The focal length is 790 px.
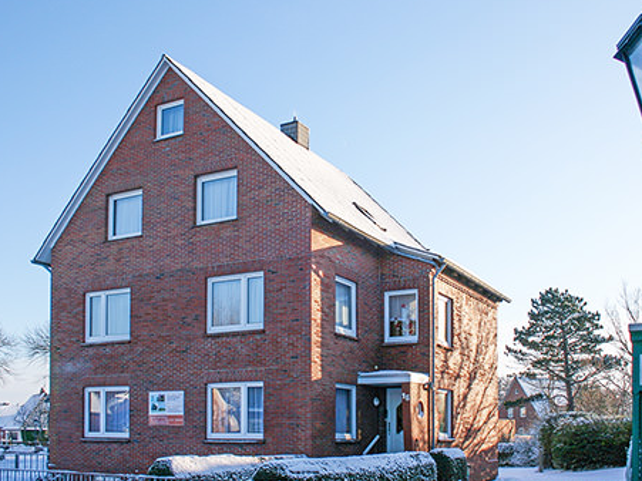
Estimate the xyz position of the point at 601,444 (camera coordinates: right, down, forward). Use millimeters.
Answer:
(7651, 5575, 21549)

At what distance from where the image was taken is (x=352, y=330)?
1940 centimetres

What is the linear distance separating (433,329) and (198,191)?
22.3 ft

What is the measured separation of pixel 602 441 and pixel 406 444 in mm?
6583

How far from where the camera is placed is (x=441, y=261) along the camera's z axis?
2002 centimetres

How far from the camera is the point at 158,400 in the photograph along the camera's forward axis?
1914 centimetres

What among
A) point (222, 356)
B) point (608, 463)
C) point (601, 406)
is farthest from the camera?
point (601, 406)

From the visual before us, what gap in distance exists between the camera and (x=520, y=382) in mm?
77346

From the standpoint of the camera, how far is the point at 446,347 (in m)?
21.1

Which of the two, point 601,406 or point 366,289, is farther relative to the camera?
point 601,406

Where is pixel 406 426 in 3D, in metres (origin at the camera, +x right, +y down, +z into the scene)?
(1.99, 4.33, 18.44)

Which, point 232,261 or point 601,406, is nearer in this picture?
point 232,261

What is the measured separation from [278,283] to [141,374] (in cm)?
453

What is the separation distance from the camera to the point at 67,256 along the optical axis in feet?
71.4

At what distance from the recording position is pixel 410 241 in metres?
25.0

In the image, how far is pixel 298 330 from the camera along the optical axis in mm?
17364

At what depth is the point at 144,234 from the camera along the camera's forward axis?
20.3 metres

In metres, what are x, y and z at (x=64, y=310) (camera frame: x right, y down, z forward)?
(-6.94, 1.91, 21.51)

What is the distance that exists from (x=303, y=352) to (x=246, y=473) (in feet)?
12.5

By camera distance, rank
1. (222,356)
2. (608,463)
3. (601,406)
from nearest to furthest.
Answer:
(222,356), (608,463), (601,406)

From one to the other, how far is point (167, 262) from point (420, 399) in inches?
277

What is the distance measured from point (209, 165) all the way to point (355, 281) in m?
4.59
